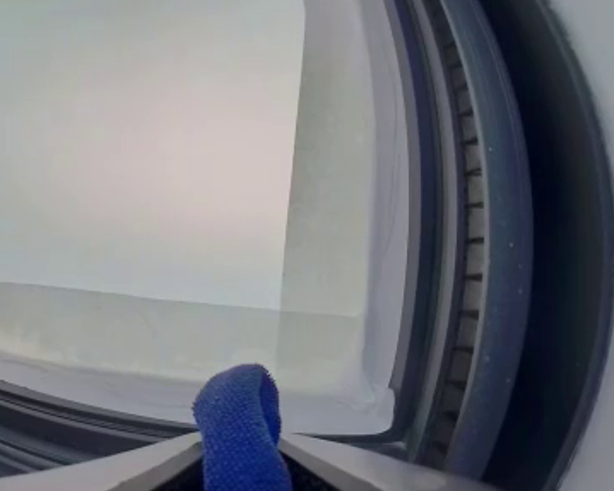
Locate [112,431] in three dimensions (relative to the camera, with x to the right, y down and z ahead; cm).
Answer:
(-9.1, 8.7, 7.8)

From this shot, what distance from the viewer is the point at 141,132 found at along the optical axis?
14.8cm

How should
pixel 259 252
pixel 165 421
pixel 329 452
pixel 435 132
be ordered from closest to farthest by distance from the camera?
1. pixel 329 452
2. pixel 165 421
3. pixel 435 132
4. pixel 259 252

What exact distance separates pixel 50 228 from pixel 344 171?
0.659ft

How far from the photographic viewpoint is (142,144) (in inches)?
5.78

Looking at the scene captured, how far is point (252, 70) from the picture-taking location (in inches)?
6.54

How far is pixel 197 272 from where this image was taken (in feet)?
0.475

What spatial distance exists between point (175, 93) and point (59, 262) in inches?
5.56

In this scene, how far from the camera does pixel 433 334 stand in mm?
110

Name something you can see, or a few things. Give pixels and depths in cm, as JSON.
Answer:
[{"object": "cloth", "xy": [242, 473], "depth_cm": 5.1}]

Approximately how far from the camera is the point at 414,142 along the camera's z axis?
135 millimetres

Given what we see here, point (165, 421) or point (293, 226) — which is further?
point (293, 226)

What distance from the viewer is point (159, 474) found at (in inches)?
1.89

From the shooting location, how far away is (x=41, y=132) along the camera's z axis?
132 mm

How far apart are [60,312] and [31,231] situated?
66mm

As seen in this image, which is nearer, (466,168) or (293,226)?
(466,168)

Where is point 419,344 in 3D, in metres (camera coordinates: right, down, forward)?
(0.055, 0.044, 0.115)

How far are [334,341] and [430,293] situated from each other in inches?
2.48
